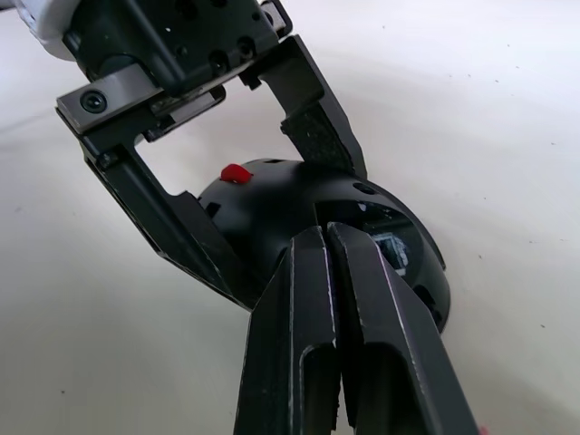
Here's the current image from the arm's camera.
(1) For the log: distance between the surface at (85, 146) and the surface at (162, 232)?
Solution: About 0.035 meters.
(2) Please report the distance between the lens and the surface at (90, 101).
Solution: About 0.103 meters.
(3) I want the one farther from the camera, the surface at (248, 183) or the surface at (162, 232).
Solution: The surface at (248, 183).
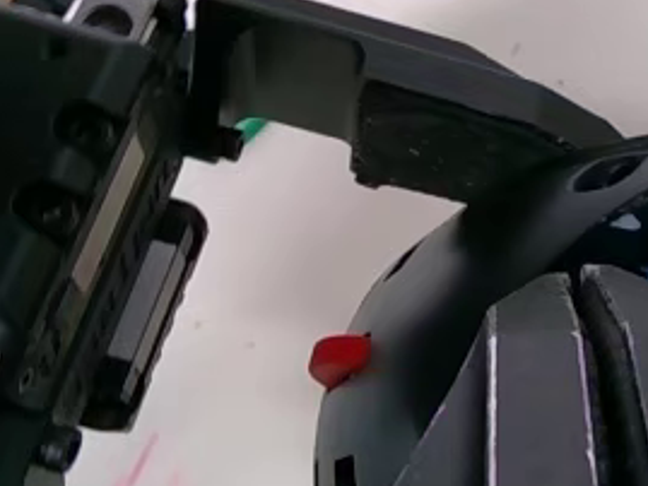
(4) For the log: distance between the surface at (637, 455) and the surface at (403, 109)?
Solution: About 0.087 meters.
(5) Please report the distance between the lens and the surface at (427, 463).
Solution: About 0.066 meters.
(6) I want the one farther from the camera, the surface at (403, 109) or the surface at (1, 147).
Solution: The surface at (403, 109).
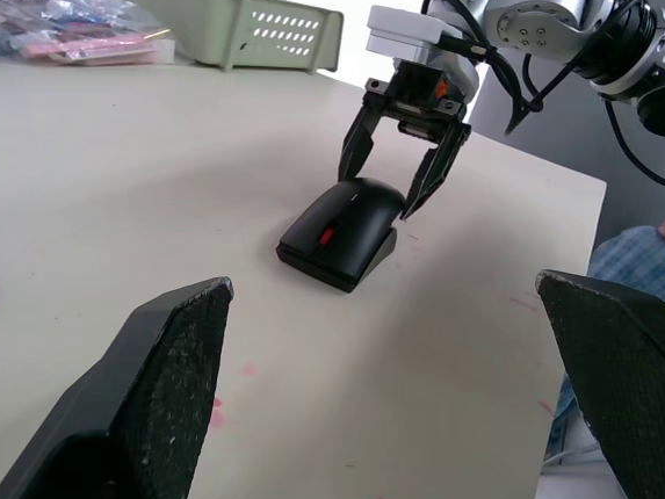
(7) For the log: distance between the surface at (598, 188) and the surface at (650, 389)?
Solution: About 0.707 meters.
(8) Please report the distance between the lens and the surface at (650, 389).
Solution: About 0.066 meters.
(9) I want the one farther from the camera, the surface at (555, 327) or the surface at (598, 188).
Solution: The surface at (598, 188).
